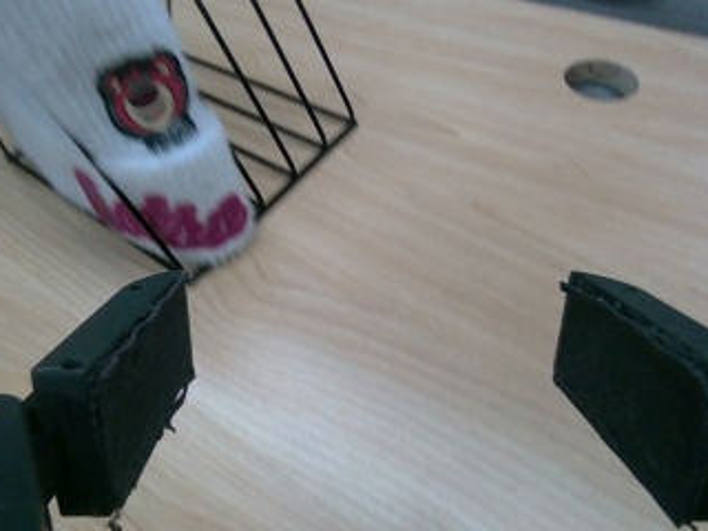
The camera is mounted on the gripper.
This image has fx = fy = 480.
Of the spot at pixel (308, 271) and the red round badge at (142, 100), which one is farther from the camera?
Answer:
The spot at pixel (308, 271).
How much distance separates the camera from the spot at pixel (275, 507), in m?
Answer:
0.196 m.
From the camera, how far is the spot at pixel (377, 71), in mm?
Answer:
367 mm.
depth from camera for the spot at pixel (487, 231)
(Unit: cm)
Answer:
27.4 cm.
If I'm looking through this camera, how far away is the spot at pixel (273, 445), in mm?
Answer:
210 mm.
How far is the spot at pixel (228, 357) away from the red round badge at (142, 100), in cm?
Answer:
12.6 cm.
